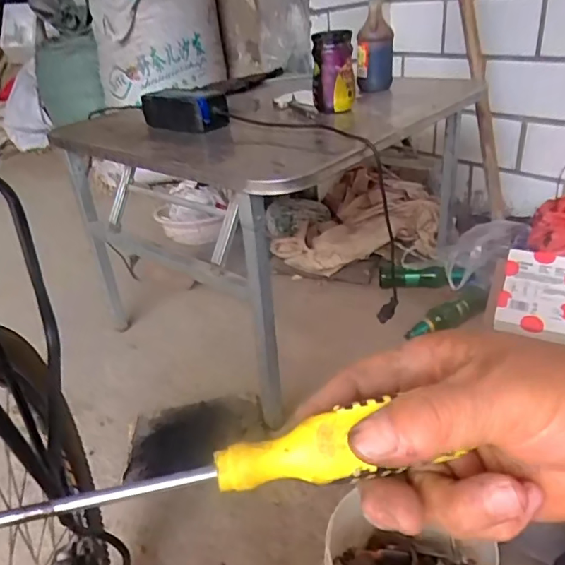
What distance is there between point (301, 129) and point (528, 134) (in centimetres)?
75.7

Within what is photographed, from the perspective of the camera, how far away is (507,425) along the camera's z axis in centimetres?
17.4

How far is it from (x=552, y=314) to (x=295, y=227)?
82.5 centimetres

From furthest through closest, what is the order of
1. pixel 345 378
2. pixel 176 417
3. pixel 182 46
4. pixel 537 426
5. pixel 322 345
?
pixel 182 46
pixel 322 345
pixel 176 417
pixel 345 378
pixel 537 426

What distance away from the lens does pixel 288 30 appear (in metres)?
1.30

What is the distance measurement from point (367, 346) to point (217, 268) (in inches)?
21.50

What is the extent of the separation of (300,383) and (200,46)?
123.9 centimetres

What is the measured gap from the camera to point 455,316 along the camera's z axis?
1.27 m

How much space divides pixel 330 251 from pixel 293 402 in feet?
1.50

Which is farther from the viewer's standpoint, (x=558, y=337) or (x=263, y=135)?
(x=558, y=337)

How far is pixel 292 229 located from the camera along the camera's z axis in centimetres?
170.5

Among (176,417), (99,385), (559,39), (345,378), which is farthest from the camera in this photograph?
(99,385)

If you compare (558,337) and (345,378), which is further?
(558,337)

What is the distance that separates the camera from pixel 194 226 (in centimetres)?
171.3

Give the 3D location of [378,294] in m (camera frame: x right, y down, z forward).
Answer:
(0.271, 0.035, 1.440)

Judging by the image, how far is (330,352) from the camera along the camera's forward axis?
4.385 feet

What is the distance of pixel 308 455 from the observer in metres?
0.19

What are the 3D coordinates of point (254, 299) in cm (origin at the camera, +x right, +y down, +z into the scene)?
(-5.1, 3.2, 93.8)

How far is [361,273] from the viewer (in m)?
1.50

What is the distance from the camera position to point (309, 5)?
3.682ft

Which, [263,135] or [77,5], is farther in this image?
[77,5]

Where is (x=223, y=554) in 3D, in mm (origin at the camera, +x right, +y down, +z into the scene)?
(-98, 449, 841)

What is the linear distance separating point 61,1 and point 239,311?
68.10 inches
